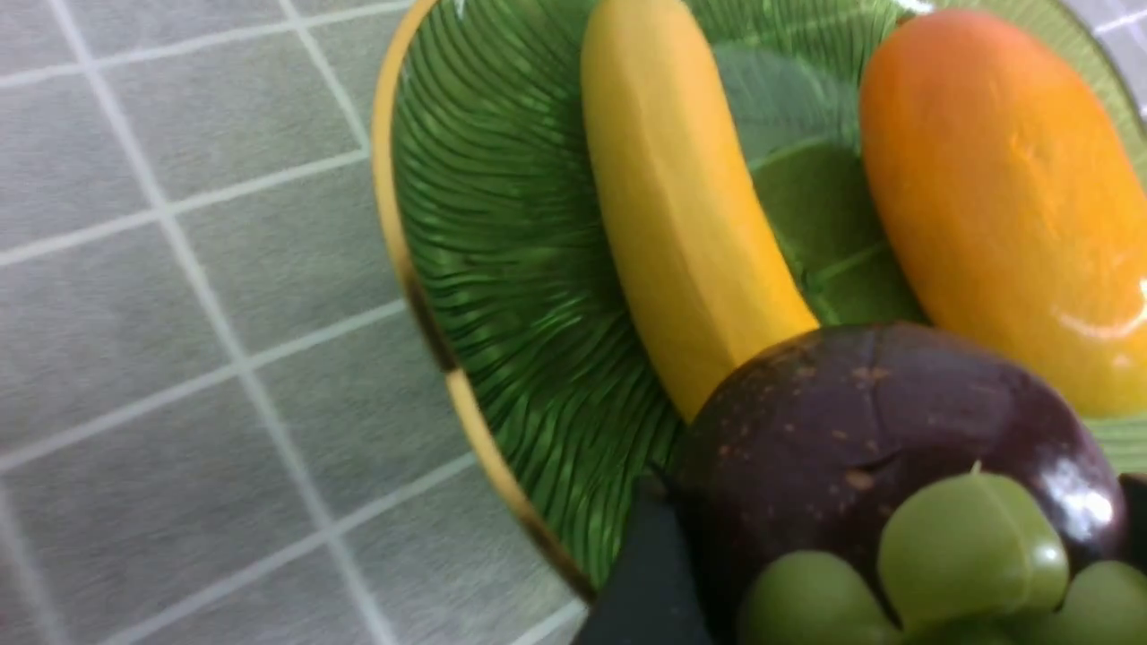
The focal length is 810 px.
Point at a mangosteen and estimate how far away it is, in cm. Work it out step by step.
Position in the image: (877, 430)
Edges: (678, 507), (1078, 420)
Size in pixels = sqrt((1078 - 678)**2 + (507 - 420)**2) = 409 px
Real size ~ 4.7 cm
Depth = focal length * real size / size in pixels = 810 * 4.7 / 409 = 9.3 cm
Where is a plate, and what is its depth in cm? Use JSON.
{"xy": [503, 269], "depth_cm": 19.0}
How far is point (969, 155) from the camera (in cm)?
20.4
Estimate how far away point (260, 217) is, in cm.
18.9
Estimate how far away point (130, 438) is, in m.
0.163
